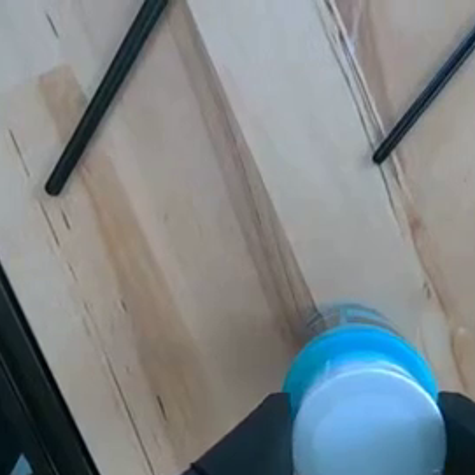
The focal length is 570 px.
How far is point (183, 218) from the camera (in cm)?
19.0
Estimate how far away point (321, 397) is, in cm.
9.5
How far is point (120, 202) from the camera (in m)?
0.190
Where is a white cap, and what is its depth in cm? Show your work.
Position in the image: (368, 426)
Endpoints: (299, 403), (440, 471)
Size in the image = √((440 - 299)² + (471 - 403)²) = 157 px
Actual size ≈ 2.6 cm
Depth = focal length × actual size / size in the image = 570 × 2.6 / 157 = 9.4 cm
